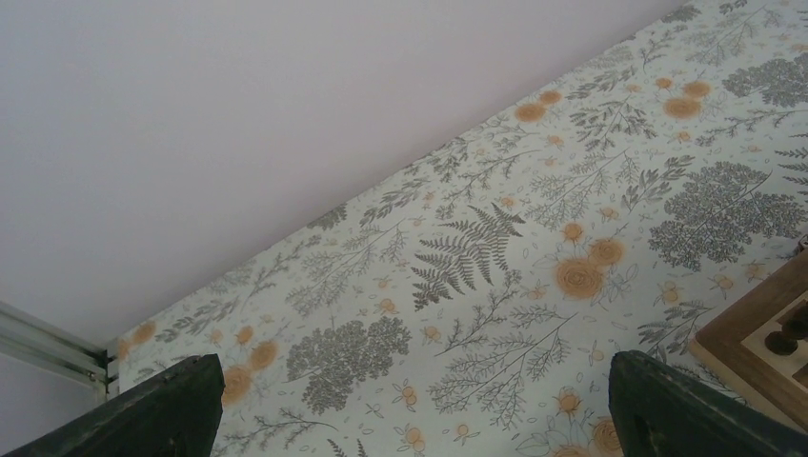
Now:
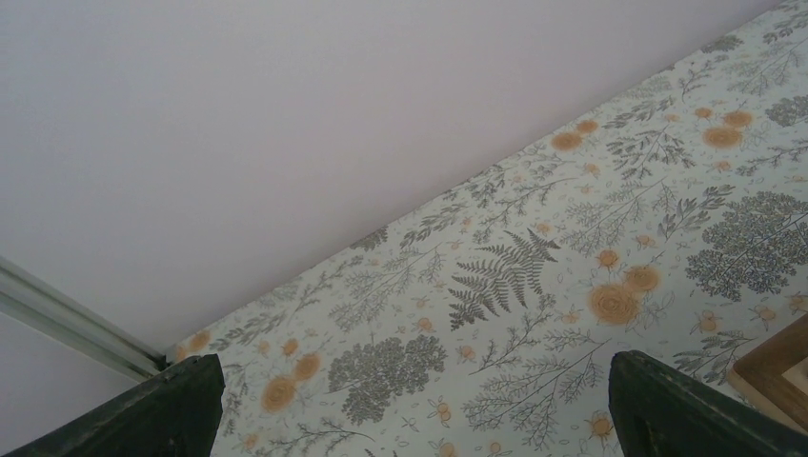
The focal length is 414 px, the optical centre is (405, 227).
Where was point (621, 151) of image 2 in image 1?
[584, 122]
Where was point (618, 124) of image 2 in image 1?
[581, 94]
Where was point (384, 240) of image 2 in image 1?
[343, 218]
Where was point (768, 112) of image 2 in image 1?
[725, 83]
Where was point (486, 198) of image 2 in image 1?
[449, 172]
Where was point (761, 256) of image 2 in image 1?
[720, 226]
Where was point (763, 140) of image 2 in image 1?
[720, 110]
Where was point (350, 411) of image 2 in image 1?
[310, 400]
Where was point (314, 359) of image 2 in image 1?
[271, 347]
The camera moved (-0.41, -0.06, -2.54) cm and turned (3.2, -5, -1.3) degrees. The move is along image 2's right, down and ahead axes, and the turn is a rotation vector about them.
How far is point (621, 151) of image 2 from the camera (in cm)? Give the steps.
In image 1: (584, 122)
Lens distortion: small
Without the rotation = (584, 122) rotated by (-3.2, 5, 1.3) degrees = (628, 147)
Parallax in x = 628 − 621 = 7 px, too small to triangulate
Depth by eye ≈ 53.6 cm
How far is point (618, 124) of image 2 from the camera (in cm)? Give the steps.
In image 1: (581, 94)
Lens distortion: small
Without the rotation = (581, 94) rotated by (-3.2, 5, 1.3) degrees = (625, 119)
Parallax in x = 625 − 618 = 7 px, too small to triangulate
Depth by eye ≈ 57.4 cm
